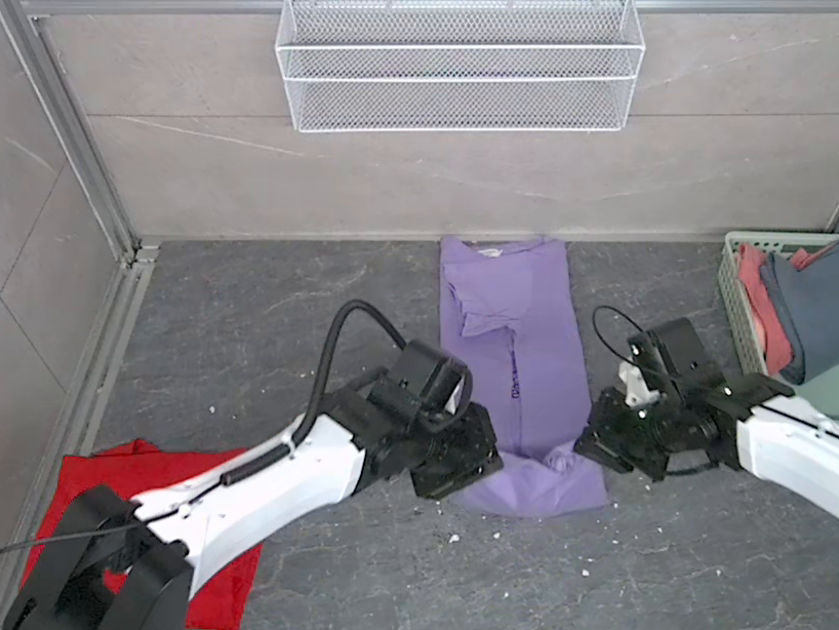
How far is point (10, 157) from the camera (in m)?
0.963
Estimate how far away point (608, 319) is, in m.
1.129
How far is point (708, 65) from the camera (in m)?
1.030
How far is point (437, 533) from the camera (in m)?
0.919
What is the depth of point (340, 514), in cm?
93.2
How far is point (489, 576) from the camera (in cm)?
88.3
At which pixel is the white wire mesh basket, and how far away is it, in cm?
(501, 78), 95.0 cm
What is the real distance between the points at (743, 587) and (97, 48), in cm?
106.3
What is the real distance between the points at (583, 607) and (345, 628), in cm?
27.3
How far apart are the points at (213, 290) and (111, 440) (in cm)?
27.4
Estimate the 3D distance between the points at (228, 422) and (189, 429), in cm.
5.2
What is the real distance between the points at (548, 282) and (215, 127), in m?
0.548
